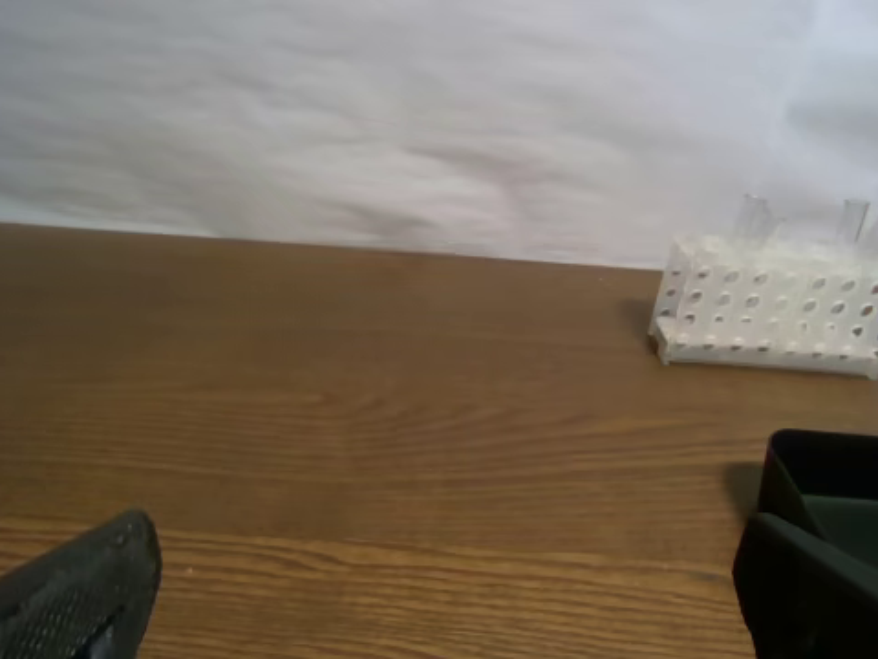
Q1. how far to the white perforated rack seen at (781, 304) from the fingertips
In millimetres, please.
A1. About 443 millimetres

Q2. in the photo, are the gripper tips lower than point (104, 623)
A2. No

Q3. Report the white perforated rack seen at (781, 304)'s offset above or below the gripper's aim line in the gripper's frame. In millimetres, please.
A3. 110 millimetres down

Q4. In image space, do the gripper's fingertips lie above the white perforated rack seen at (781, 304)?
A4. No

